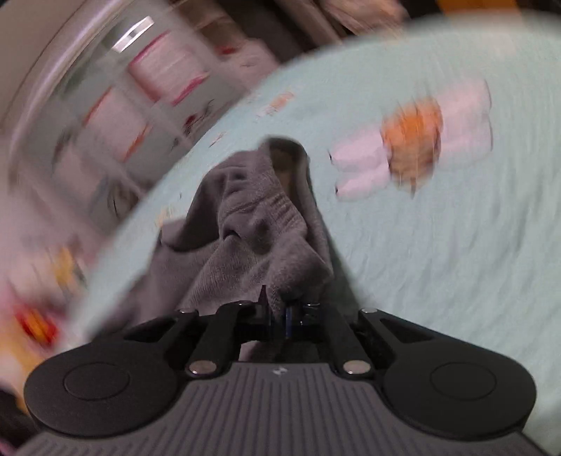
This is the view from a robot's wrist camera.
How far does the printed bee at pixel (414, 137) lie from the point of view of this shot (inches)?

About 7.7 in from the camera.

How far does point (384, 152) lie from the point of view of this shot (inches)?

About 8.3 in from the camera.

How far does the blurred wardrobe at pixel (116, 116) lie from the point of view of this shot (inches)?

About 73.1 in from the camera.

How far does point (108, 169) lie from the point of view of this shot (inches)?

About 80.9 in from the camera.

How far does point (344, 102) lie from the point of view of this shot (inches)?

About 13.4 in from the camera.

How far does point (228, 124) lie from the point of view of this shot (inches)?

About 38.4 in from the camera.

